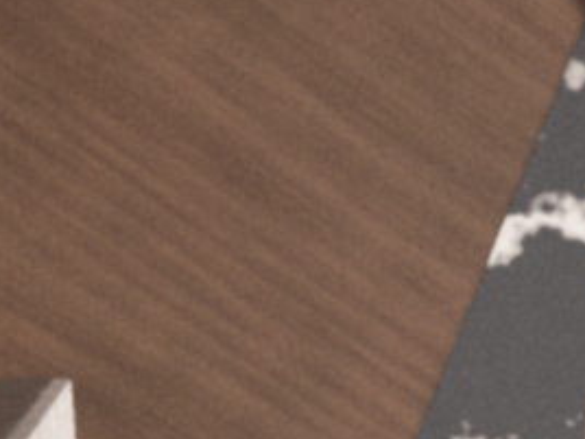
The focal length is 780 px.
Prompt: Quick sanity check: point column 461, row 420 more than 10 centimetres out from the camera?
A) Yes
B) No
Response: A) Yes

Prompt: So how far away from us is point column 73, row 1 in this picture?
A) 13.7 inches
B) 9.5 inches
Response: B) 9.5 inches

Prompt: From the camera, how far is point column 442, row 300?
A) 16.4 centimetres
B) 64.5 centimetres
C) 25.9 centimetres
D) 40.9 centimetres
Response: C) 25.9 centimetres

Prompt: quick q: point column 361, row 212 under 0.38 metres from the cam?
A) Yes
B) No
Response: A) Yes

